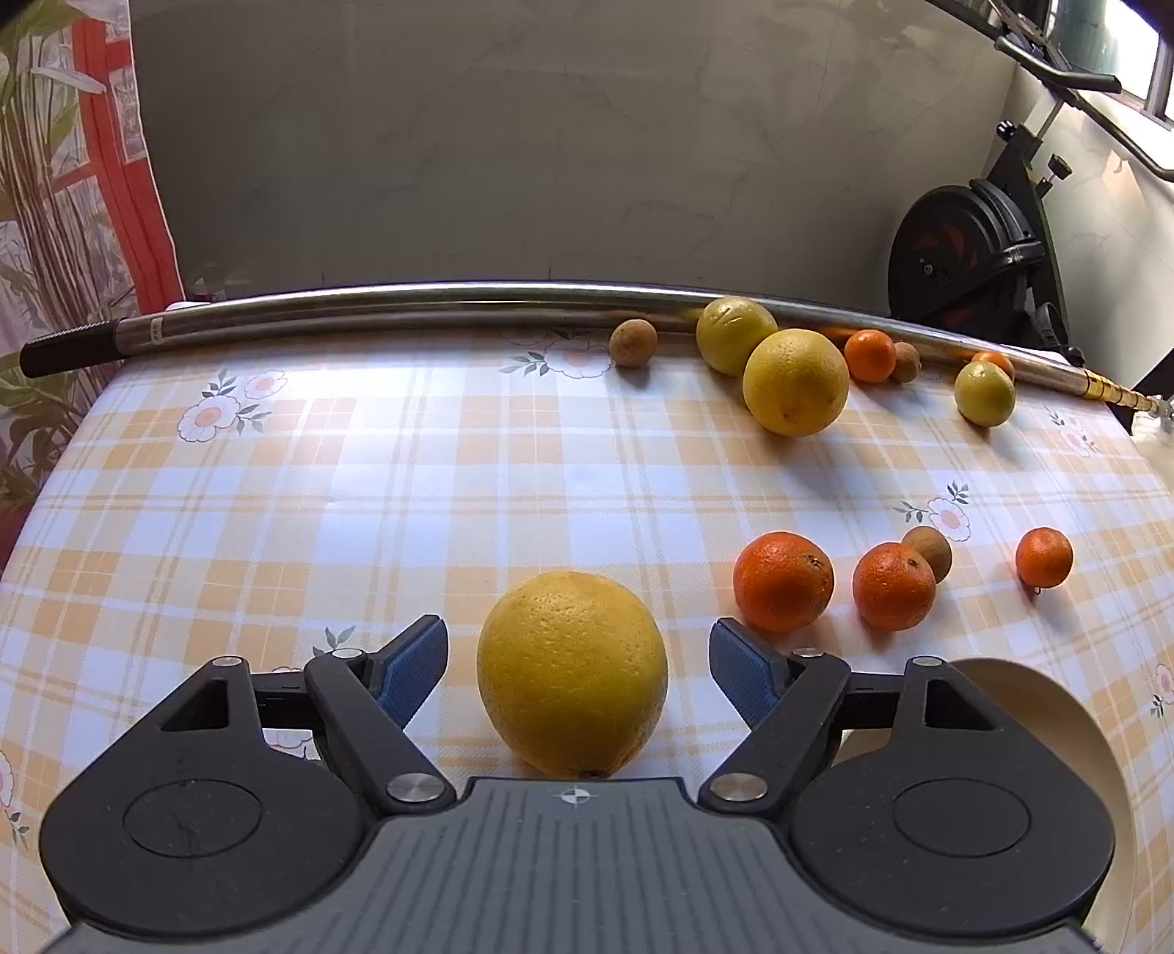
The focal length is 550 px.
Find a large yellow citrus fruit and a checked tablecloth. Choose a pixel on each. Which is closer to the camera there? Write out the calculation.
Large yellow citrus fruit: at (573, 671), depth ≈ 12.3 cm
Checked tablecloth: at (367, 478), depth ≈ 23.6 cm
Depths: 12.3 < 23.6
Closer to the camera: large yellow citrus fruit
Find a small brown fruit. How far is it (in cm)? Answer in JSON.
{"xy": [928, 552], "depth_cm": 20.8}
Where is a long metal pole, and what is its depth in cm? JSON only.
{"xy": [440, 304], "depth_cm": 30.5}
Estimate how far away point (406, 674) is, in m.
0.113
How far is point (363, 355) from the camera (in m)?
0.295
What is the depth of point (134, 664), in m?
0.160
